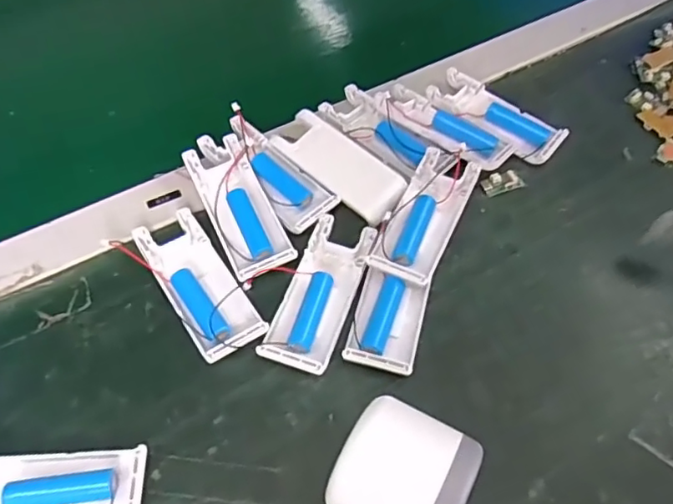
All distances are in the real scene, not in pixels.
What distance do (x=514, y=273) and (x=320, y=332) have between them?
0.133 metres

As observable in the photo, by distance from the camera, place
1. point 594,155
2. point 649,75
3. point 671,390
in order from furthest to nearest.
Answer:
1. point 649,75
2. point 594,155
3. point 671,390

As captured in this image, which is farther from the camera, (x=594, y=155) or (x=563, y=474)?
(x=594, y=155)

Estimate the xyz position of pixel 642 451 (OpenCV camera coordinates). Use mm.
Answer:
(161, 105, 304)

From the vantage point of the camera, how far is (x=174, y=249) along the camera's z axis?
36.3 centimetres

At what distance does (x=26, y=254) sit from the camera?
358 millimetres

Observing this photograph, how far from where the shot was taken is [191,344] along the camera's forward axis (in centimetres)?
32.9

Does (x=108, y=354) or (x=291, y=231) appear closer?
(x=108, y=354)

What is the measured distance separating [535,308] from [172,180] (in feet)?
0.835

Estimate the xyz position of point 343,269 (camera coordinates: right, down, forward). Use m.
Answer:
(0.004, 0.011, 0.361)

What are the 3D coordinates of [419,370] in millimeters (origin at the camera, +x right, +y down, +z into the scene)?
(47, 67, 327)

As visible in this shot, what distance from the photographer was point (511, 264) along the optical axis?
0.374m

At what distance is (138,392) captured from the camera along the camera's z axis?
0.313 metres

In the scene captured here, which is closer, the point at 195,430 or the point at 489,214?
the point at 195,430

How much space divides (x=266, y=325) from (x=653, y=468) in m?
0.218

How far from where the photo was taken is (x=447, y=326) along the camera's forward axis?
13.56 inches

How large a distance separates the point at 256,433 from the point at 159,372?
65 mm

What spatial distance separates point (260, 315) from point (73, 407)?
111 millimetres

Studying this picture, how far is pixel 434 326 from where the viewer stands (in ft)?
1.125

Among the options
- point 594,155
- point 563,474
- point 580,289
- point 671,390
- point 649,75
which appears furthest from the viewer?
point 649,75

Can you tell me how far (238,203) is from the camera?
369mm

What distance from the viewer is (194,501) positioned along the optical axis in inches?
11.13
